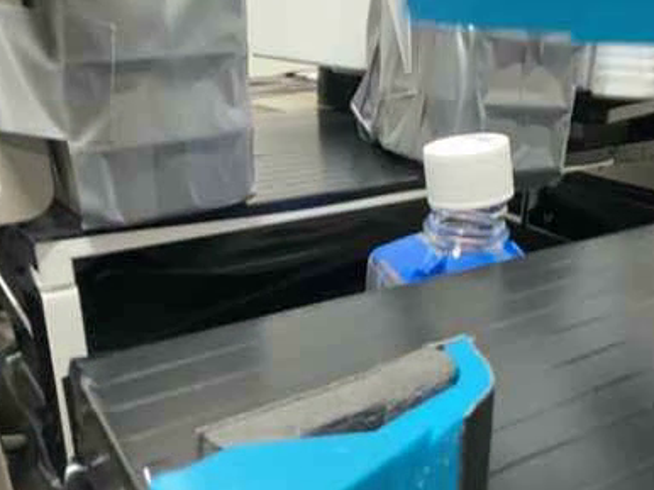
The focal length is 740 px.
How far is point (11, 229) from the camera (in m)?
0.345
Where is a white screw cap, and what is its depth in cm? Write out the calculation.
Position in the image: (470, 168)
Endpoints: (425, 176), (511, 166)
Size in pixels = sqrt((511 - 425)^2 + (176 - 166)^2) = 87 px
True size: about 3.8 cm
Distance = focal length * true size / size in pixels = 740 * 3.8 / 87 = 32.3 cm
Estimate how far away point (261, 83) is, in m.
0.855
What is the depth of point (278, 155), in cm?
49.1
